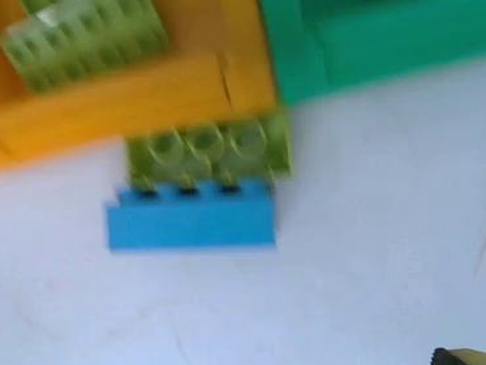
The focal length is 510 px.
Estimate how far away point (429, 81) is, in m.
0.195
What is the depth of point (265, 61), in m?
0.163
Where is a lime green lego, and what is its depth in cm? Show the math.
Position in the image: (102, 29)
Endpoints: (10, 59), (156, 11)
Size in pixels = √((156 − 10)² + (59 − 11)²) = 154 px
True size ≈ 6.2 cm
Depth = focal length × true size ÷ size in pixels = 510 × 6.2 ÷ 154 = 20.5 cm
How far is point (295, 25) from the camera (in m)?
0.152
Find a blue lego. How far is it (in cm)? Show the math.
Position in the image: (209, 215)
Endpoints: (107, 217), (274, 212)
Size in pixels = √((274 − 107)² + (217 − 212)²) = 167 px
True size ≈ 6.2 cm
Depth = focal length × true size ÷ size in pixels = 510 × 6.2 ÷ 167 = 18.9 cm
